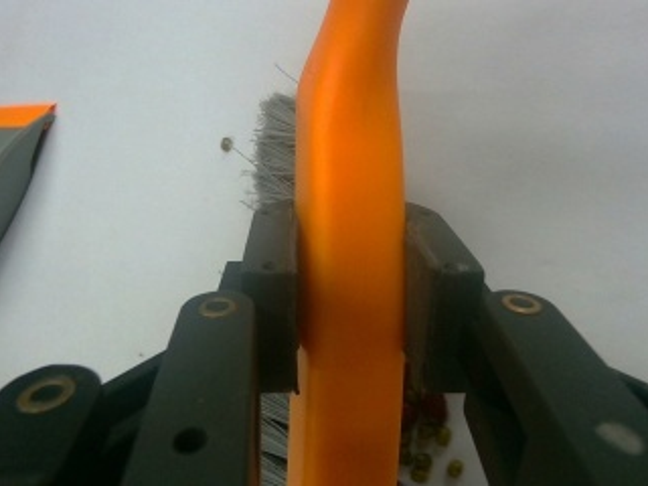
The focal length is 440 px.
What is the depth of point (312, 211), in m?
0.082
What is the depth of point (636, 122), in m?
0.118
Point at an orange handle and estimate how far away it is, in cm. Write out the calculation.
Location: (345, 406)
Edge pixels: (300, 241), (401, 244)
Size in pixels = sqrt((401 - 300)**2 + (244 - 241)**2) = 101 px
Real size ~ 2.0 cm
Distance from the camera = focal length * real size / size in pixels = 440 * 2.0 / 101 = 8.7 cm
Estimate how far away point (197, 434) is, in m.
0.049
